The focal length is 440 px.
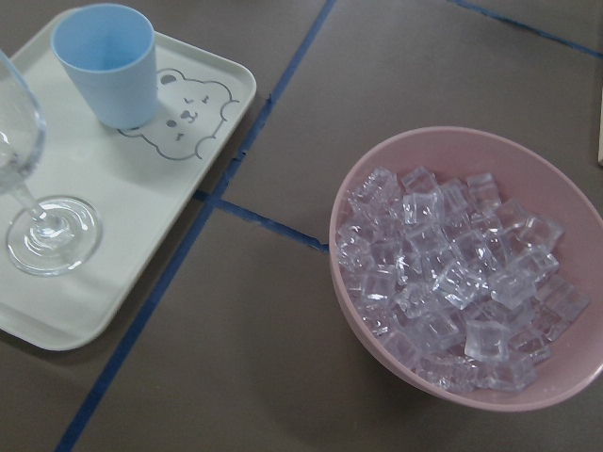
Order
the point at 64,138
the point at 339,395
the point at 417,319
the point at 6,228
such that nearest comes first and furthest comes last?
the point at 417,319
the point at 339,395
the point at 6,228
the point at 64,138

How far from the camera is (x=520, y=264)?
1.048ft

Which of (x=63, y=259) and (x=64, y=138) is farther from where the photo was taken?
(x=64, y=138)

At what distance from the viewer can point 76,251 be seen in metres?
0.34

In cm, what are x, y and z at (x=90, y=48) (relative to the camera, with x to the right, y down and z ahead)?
(-18.1, -15.4, 37.4)

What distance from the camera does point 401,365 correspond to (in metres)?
0.25

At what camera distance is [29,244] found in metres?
0.34

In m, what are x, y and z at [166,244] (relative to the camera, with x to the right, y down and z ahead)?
(-0.111, 0.013, 0.359)

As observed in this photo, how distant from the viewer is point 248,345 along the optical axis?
0.33 m

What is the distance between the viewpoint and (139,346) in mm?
322

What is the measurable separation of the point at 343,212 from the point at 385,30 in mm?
303

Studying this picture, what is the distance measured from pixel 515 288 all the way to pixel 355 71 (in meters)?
0.28

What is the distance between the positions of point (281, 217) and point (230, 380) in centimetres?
14.1

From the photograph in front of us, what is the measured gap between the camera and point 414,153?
34.1cm

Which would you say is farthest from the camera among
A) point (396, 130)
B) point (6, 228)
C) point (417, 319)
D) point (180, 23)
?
point (180, 23)

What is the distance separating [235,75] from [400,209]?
23.0cm

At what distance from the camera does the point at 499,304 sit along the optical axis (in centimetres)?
30.9

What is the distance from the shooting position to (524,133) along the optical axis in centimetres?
46.4

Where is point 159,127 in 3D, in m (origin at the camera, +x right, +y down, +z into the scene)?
(-0.132, -0.094, 0.408)

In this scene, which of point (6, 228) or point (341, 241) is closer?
point (341, 241)

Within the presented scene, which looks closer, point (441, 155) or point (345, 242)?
point (345, 242)

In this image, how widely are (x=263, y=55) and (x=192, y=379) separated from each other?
332mm

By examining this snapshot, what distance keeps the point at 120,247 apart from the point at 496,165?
30.6 cm
